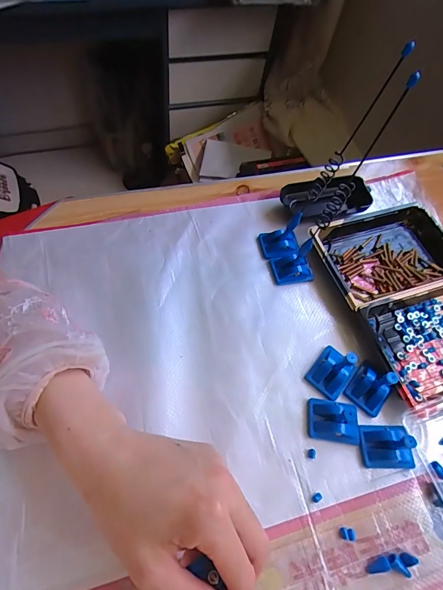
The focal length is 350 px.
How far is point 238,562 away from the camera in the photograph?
214mm

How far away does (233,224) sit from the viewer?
428 millimetres

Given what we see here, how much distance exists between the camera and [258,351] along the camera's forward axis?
1.176 feet

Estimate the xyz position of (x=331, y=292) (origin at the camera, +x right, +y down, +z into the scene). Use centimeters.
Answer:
(12.3, -0.4, 40.2)

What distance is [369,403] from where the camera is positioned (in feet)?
1.124

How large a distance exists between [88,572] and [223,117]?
1207 mm

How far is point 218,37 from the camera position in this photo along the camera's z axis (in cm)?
95.1

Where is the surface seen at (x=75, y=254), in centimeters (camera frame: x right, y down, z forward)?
(-16.3, -4.6, 38.5)

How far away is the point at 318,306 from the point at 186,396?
0.563 ft

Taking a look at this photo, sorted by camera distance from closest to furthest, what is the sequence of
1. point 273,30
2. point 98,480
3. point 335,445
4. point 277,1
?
point 98,480 < point 335,445 < point 277,1 < point 273,30

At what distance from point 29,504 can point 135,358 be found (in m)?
0.134

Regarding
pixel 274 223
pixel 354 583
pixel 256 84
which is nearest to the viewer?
pixel 354 583

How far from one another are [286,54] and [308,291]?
0.992m

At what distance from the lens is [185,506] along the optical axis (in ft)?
0.691

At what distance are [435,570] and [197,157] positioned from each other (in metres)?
1.113

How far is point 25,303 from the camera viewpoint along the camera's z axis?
26.6 centimetres

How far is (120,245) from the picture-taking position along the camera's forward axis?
1.293 ft

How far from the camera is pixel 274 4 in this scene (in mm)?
888

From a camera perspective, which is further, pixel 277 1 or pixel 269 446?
pixel 277 1

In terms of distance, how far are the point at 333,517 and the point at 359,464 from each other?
49 millimetres

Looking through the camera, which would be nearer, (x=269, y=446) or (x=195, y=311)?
(x=269, y=446)

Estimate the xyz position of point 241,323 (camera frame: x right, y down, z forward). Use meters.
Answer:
(0.020, 0.029, 0.371)
